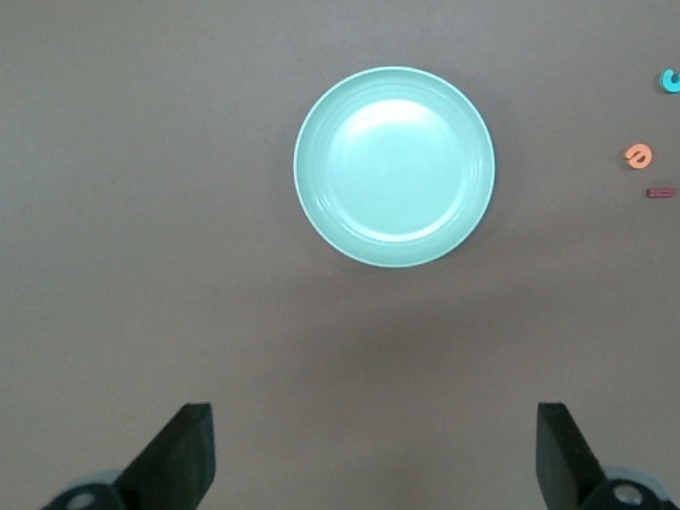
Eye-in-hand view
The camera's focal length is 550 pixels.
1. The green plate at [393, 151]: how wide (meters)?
Something like 0.197m.
